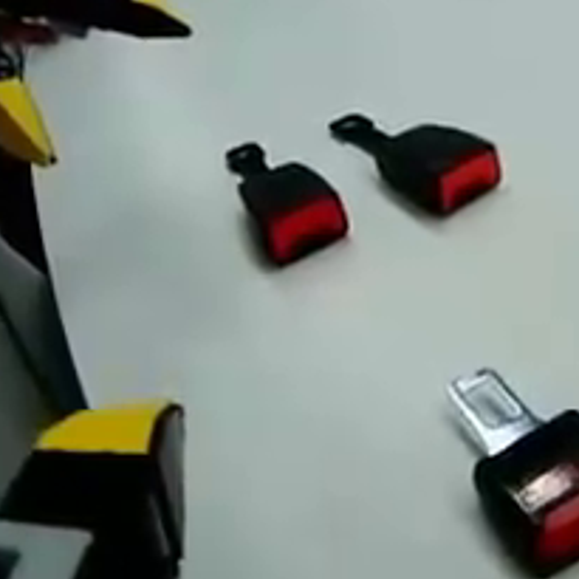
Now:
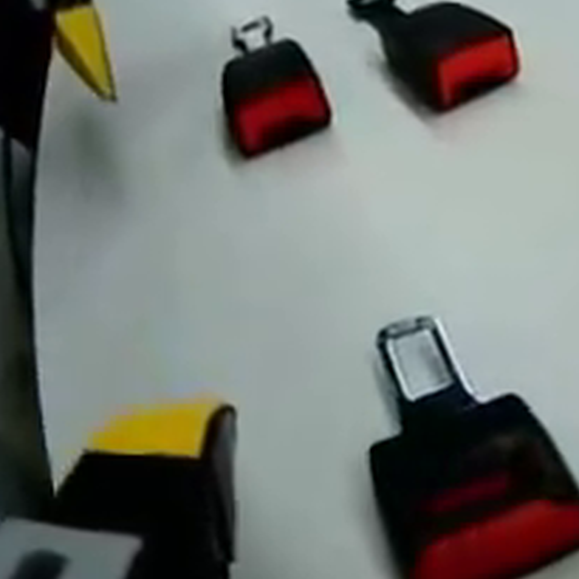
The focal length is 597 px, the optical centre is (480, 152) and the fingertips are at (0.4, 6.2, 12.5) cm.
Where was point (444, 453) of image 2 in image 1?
[532, 459]
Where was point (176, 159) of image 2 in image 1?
[208, 272]
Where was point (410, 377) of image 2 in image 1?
[482, 412]
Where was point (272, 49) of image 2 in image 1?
[279, 172]
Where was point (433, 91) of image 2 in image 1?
[434, 200]
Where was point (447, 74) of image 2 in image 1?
[448, 185]
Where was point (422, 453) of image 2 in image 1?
[515, 462]
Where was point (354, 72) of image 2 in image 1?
[356, 188]
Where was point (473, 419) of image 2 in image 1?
[544, 432]
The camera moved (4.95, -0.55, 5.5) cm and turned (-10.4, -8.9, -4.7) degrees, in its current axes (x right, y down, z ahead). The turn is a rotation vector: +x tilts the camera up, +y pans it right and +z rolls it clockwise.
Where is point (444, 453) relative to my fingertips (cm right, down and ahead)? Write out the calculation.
In image 1: (532, 459)
Lens distortion: significant, but it mostly cancels in the depth
With the camera's turn undone = (532, 459) rotated by (10.4, 8.9, 4.7) degrees = (600, 344)
Shift in x = 600 - 444 = 156 px
Pixels from centre = 600 - 480 = 120 px
Depth = (focal length * move right - pixels from centre * move ahead) / shift = (597 * 4.95 - 120 * 5.5) / 156 = (2955.15 - 660) / 156 = 2295.15 / 156 = 14.7 cm
Right of the camera: about -1.0 cm
Down from the camera: about 8.1 cm
Offset = (right, down, depth) - fingertips = (-1.0, 8.1, 14.7) - (0.4, 6.2, 12.5) = (-1.4, 1.9, 2.2) cm
Is that point where the fingertips would close? no
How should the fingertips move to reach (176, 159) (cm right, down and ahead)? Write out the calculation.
In image 1: (208, 272)
Lens distortion: significant, but it mostly cancels in the depth
With the camera's turn undone = (208, 272) rotated by (10.4, 8.9, 4.7) degrees = (313, 141)
Shift in x = 313 - 176 = 137 px
Pixels from centre = 313 - 480 = -167 px
Depth = (focal length * move right - pixels from centre * move ahead) / shift = (597 * 4.95 - (-167) * 5.5) / 137 = (2955.15 - (-918.5)) / 137 = 3873.65 / 137 = 28.3 cm
Right of the camera: about -15.9 cm
Down from the camera: about 0.3 cm
Offset = (right, down, depth) - fingertips = (-15.9, 0.3, 28.3) - (0.4, 6.2, 12.5) = (-16.3, -5.9, 15.8) cm
Is that point where the fingertips would close? no
